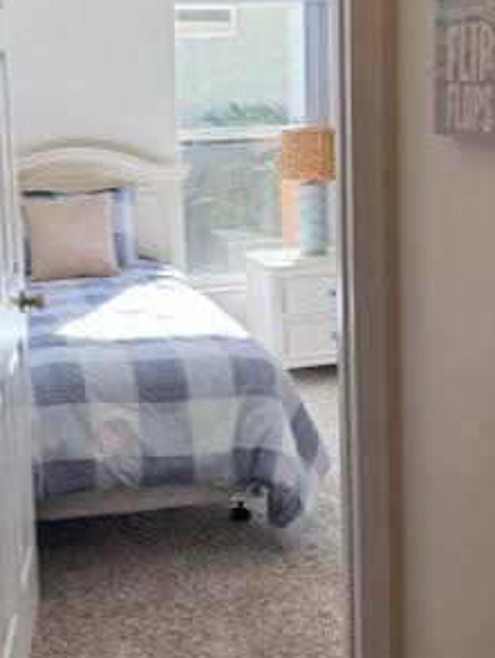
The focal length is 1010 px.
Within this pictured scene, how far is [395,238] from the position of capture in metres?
2.18

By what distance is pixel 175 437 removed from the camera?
11.1 feet

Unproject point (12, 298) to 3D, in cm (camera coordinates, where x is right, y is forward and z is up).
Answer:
(-61, 263, 8)

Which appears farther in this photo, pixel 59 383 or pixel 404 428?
pixel 59 383

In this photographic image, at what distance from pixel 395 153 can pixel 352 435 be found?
2.08ft

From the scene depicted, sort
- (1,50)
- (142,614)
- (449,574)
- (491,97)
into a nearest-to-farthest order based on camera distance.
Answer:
(491,97) < (449,574) < (1,50) < (142,614)

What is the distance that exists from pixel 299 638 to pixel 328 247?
273 centimetres

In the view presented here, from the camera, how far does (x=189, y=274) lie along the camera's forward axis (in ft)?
18.2

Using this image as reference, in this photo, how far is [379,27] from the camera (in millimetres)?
2071

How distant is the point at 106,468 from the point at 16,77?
8.47ft

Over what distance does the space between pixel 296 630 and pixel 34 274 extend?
7.57 feet

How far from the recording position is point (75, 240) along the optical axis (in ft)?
15.5

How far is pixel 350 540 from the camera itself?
7.75ft

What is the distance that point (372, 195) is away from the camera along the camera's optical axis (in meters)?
2.15

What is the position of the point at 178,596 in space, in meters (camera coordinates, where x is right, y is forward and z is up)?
(-0.21, 3.24, -0.82)

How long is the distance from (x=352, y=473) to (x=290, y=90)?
12.1 feet

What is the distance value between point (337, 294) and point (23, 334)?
0.97 meters

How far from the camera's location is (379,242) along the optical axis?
2.18 m

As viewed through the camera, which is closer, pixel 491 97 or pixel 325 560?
pixel 491 97

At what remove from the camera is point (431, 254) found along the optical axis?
2030mm

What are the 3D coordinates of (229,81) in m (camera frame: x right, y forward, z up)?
(-0.10, 5.47, 1.37)

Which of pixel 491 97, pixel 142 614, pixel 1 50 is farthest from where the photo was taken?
pixel 142 614

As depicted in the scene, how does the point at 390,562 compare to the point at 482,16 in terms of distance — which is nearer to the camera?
the point at 482,16
